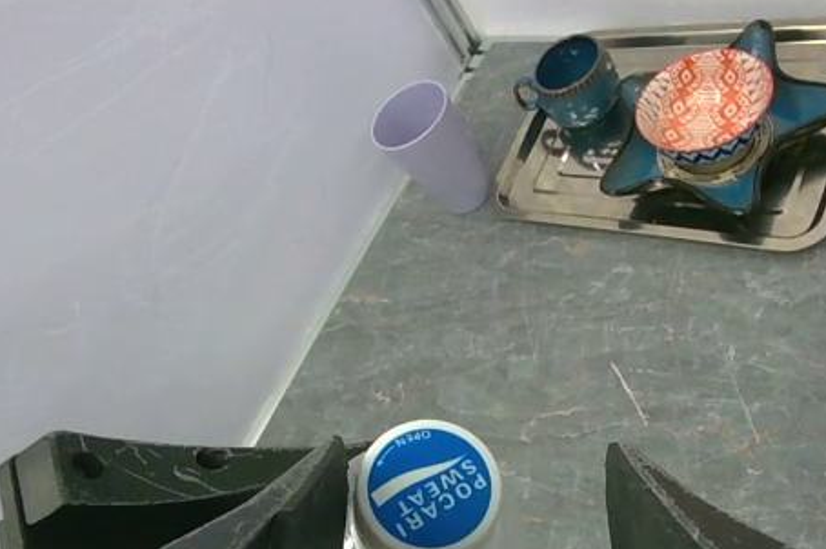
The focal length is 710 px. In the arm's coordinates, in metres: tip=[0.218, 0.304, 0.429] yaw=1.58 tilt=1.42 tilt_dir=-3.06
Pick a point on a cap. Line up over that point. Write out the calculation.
Cap: at (426, 497)
Spot straight below the gripper: (476, 460)
Offset right in the picture ≈ -0.007 m
Offset up in the picture ≈ -0.010 m
Picture right, in the arm's axes = (cos(yaw), sin(yaw)) = (cos(1.58), sin(1.58)) = (-0.009, 1.000)
Picture up, in the arm's axes = (-sin(yaw), cos(yaw)) = (-1.000, -0.009)
Move = offset right × picture right + offset up × picture up = -0.007 × (-0.009, 1.000) + (-0.010) × (-1.000, -0.009) = (0.010, -0.007) m
Goal = tip + move = (0.218, 0.304) + (0.010, -0.007) = (0.228, 0.297) m
Distance to move = √(0.010² + (-0.007)²) = 0.012 m
Already lined up (within 0.02 m)? 0.012 < 0.02, so yes
